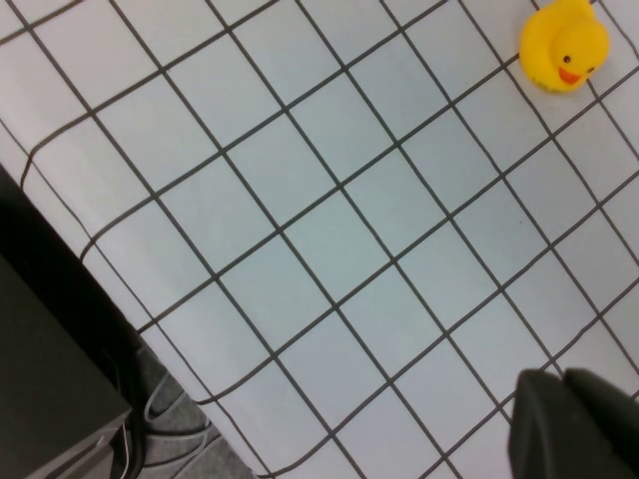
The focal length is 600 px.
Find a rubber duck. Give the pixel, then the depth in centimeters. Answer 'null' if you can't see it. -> x=564, y=45, 30.7 cm
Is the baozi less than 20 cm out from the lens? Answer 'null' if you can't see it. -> null
